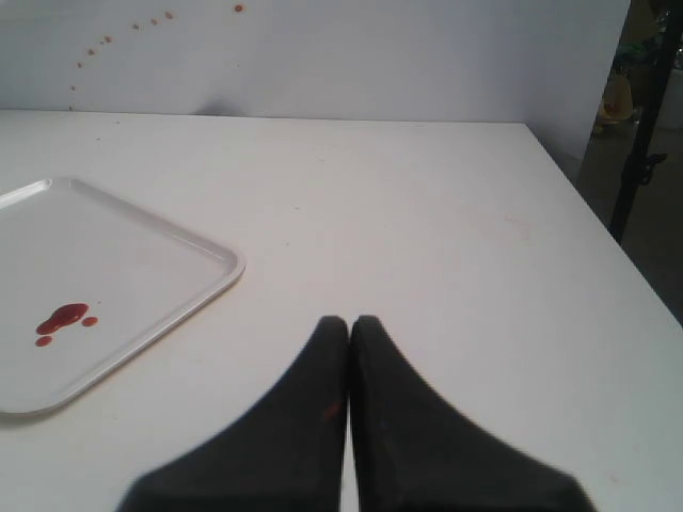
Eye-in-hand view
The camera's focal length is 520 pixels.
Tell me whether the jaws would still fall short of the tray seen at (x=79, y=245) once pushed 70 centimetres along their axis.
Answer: no
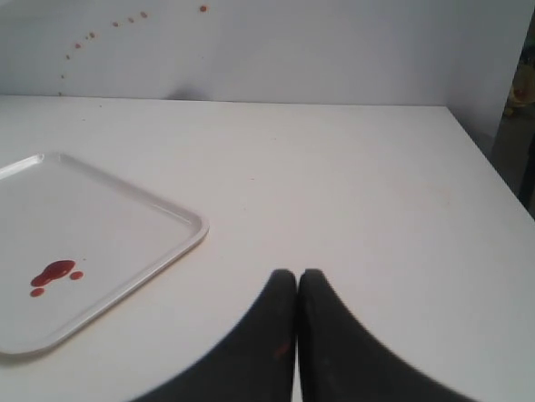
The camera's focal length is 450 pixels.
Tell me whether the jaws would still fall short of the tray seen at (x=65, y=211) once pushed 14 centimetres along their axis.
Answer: yes
